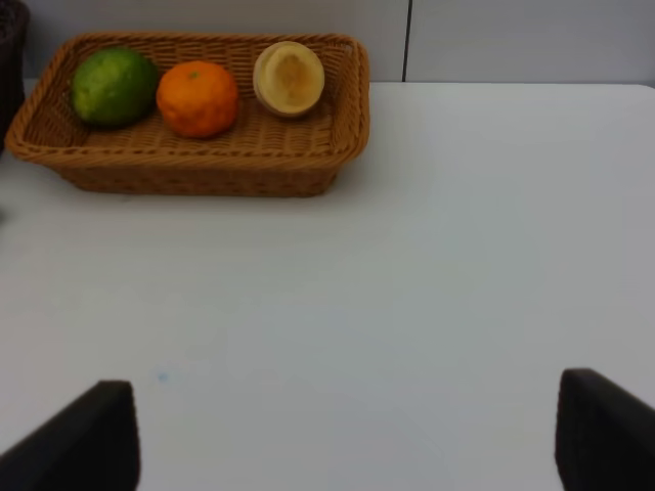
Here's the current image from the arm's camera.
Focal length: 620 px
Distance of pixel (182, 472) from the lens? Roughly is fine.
Pixel (182, 472) sits about 16in away.
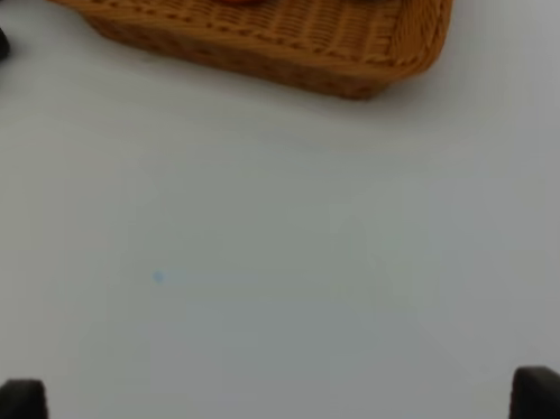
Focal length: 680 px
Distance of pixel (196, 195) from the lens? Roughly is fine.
Pixel (196, 195) sits about 19in away.
